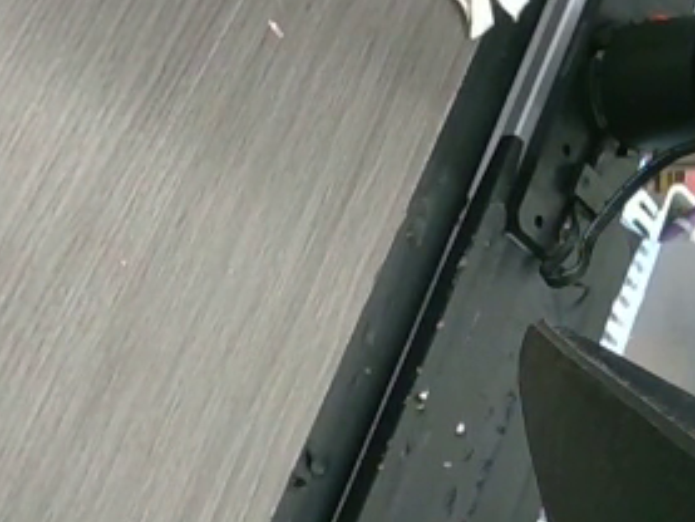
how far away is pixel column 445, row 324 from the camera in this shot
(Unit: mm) 446 millimetres or so.
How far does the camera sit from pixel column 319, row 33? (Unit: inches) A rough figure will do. 16 inches or so.
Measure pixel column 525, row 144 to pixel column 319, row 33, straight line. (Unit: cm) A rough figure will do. Around 13 centimetres, point to point.
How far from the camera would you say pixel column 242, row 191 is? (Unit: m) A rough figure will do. Somewhere near 0.37 metres.
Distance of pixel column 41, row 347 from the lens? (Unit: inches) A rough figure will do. It's 13 inches away.
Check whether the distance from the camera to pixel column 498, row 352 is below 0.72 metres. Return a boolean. true
